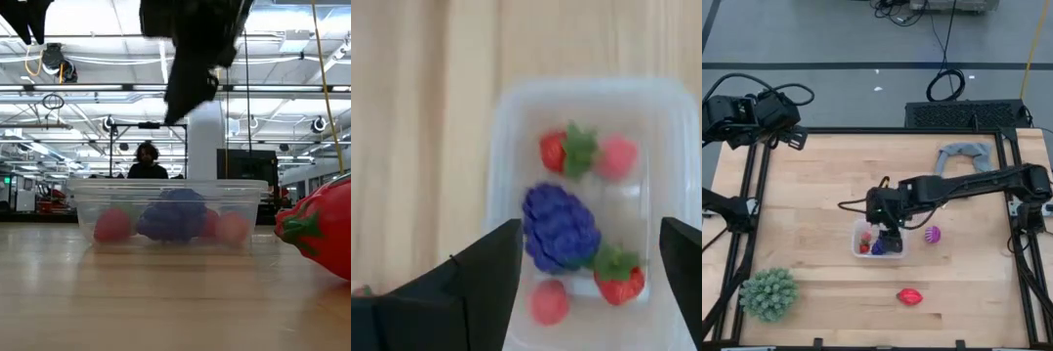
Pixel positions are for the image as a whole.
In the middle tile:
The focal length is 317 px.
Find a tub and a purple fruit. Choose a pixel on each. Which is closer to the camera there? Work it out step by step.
Tub: pixel (502, 146), depth ≈ 24.7 cm
Purple fruit: pixel (561, 226), depth ≈ 19.1 cm
Compare the depths: 19.1 < 24.7
Closer: purple fruit
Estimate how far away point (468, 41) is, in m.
0.26
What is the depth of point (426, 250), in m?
0.25
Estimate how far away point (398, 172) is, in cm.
26.0
